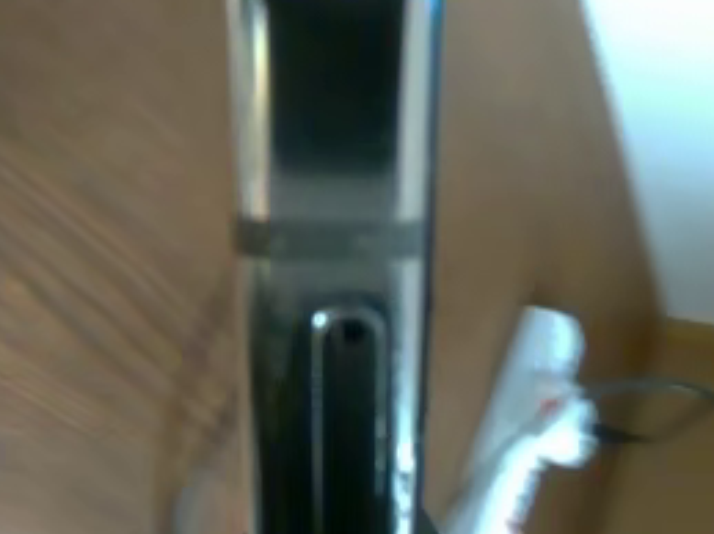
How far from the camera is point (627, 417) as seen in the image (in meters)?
0.994

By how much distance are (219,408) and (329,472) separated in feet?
1.089

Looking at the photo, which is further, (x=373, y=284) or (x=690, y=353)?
(x=690, y=353)

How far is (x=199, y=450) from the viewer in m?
0.379

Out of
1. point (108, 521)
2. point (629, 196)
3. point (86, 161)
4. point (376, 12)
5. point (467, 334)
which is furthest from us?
point (629, 196)

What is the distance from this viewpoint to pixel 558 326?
669mm

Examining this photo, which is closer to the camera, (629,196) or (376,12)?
(376,12)

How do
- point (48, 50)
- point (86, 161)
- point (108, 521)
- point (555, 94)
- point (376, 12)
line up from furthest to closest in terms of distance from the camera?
point (555, 94) > point (108, 521) > point (86, 161) > point (48, 50) > point (376, 12)

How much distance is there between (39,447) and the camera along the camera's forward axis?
1.008ft

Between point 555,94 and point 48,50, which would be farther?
point 555,94

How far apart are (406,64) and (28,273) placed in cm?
26.0

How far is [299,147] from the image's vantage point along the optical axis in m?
0.055

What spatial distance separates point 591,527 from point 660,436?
0.160 meters

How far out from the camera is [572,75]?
0.674 m

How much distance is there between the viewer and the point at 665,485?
100.8 cm

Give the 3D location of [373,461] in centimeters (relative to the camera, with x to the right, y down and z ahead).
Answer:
(0.1, 1.3, 6.1)

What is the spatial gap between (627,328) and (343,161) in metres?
0.920

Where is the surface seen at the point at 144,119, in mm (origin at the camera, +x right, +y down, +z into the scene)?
(-76, -53, 321)

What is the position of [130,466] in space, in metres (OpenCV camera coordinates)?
(-0.086, 0.076, 0.345)

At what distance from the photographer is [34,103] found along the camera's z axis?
28.1 cm

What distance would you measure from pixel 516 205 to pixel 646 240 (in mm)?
368

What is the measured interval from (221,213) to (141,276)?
1.87 inches

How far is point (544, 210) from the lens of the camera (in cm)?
67.0
